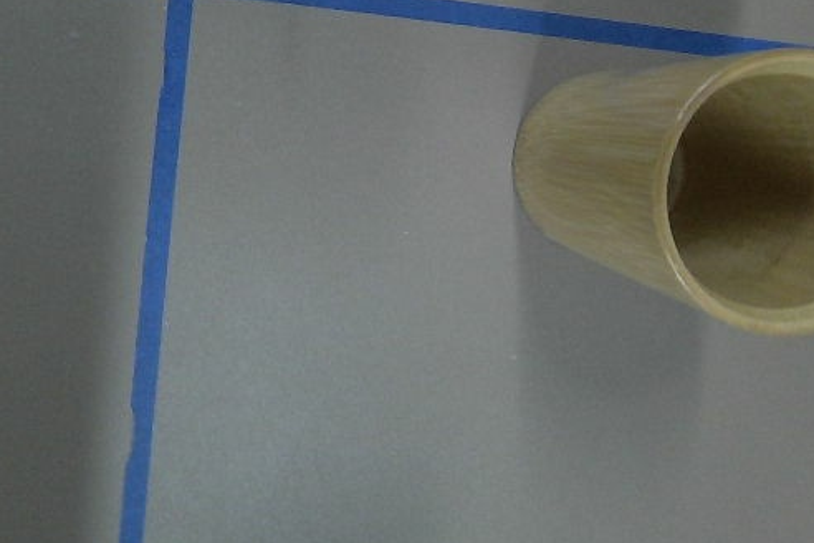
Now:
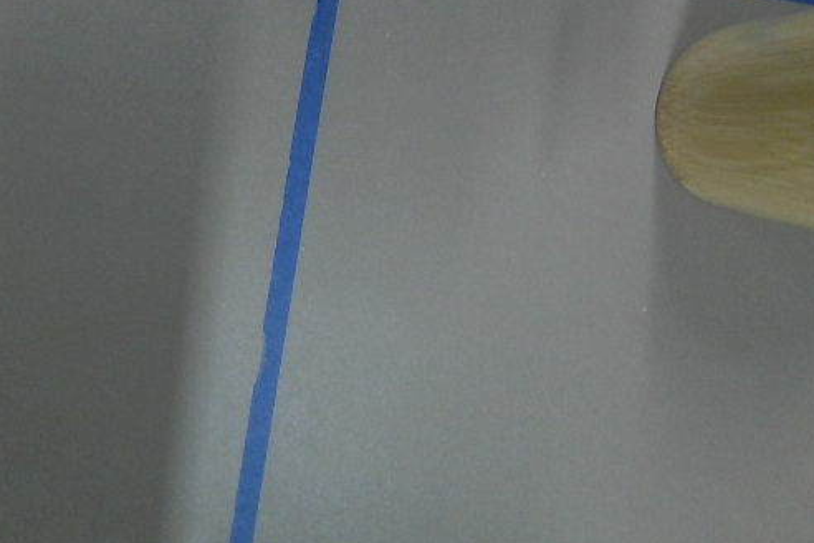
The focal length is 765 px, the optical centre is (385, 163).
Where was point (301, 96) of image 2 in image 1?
[155, 170]
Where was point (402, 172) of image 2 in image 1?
[263, 239]
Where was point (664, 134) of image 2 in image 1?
[519, 186]
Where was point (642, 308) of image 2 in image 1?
[511, 355]
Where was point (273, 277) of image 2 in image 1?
[138, 352]
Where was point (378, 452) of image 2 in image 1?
[257, 518]
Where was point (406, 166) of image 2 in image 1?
[266, 232]
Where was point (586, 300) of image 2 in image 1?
[455, 351]
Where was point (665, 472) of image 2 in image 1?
[544, 512]
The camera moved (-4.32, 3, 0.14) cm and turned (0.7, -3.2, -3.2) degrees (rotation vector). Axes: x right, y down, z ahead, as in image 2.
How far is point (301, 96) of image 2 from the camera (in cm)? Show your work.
In image 1: (155, 170)
Lens distortion: small
Without the rotation = (155, 170) rotated by (-0.7, 3.2, 3.2) degrees = (201, 168)
Disparity in x = 201 - 301 = -100 px
Pixels from centre = 201 - 385 = -184 px
Depth = (focal length * move right - pixels from centre * move ahead) / disparity = (765 * (-4.32) - (-184) * 0.14) / (-100) = (-3304.8 - (-25.76)) / (-100) = -3279.04 / (-100) = 32.8 cm
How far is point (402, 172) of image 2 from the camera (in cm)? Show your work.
In image 1: (263, 239)
Lens distortion: small
Without the rotation = (263, 239) rotated by (-0.7, 3.2, 3.2) degrees = (302, 242)
Disparity in x = 302 - 402 = -100 px
Pixels from centre = 302 - 385 = -83 px
Depth = (focal length * move right - pixels from centre * move ahead) / disparity = (765 * (-4.32) - (-83) * 0.14) / (-100) = (-3304.8 - (-11.62)) / (-100) = -3293.18 / (-100) = 32.9 cm
